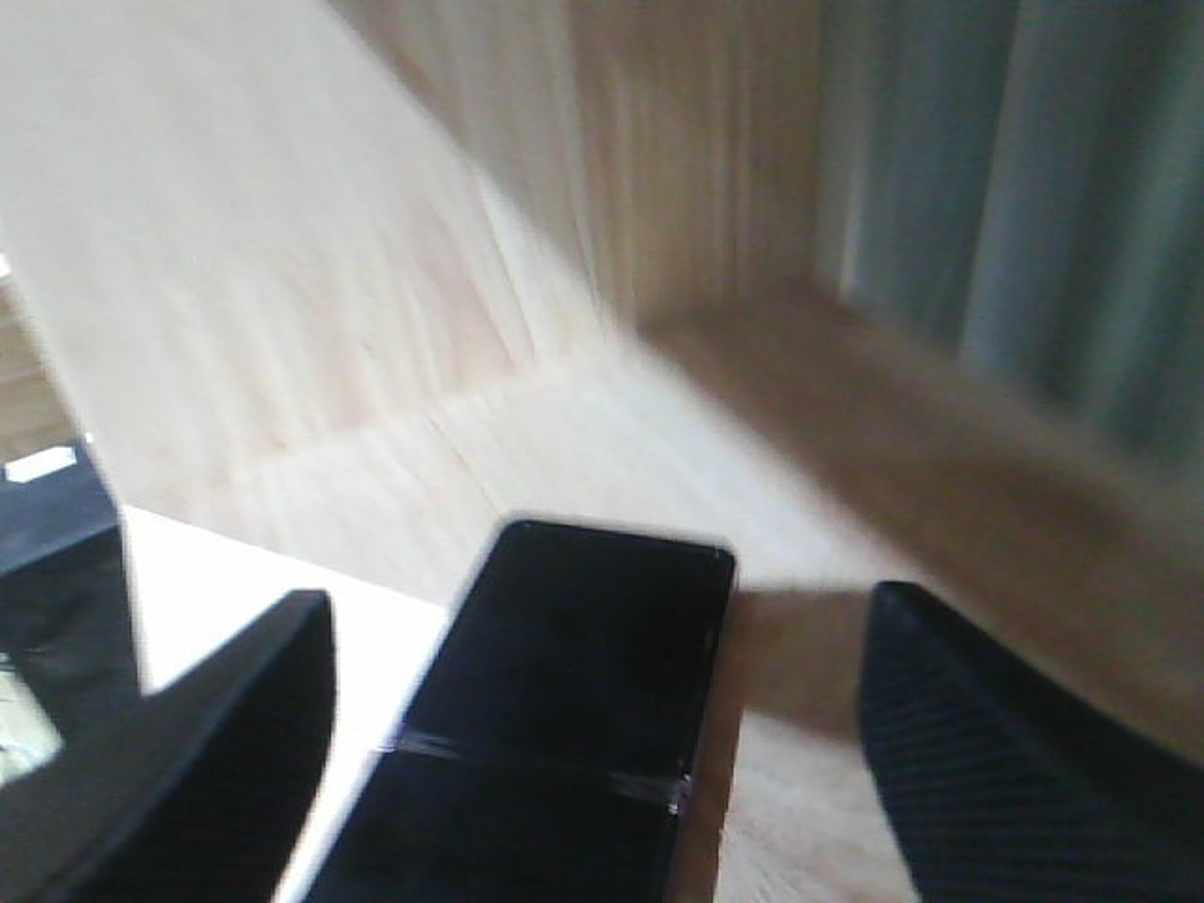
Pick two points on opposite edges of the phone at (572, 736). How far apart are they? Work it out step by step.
Physical span ≈ 7.8 cm
Edges: (410, 703), (692, 761)
Span in the image = √((692 − 410)² + (761 − 703)²) = 288 px
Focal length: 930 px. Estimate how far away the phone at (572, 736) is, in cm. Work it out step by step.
Depth = focal length × physical span / span in the image = 930 × 7.8 / 288 = 25.2 cm
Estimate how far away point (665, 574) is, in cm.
28.7
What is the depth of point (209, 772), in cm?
8.1
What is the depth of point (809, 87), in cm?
38.6
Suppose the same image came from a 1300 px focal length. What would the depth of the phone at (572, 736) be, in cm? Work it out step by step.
Depth = focal length × physical span / span in the image = 1300 × 7.8 / 288 = 35.2 cm
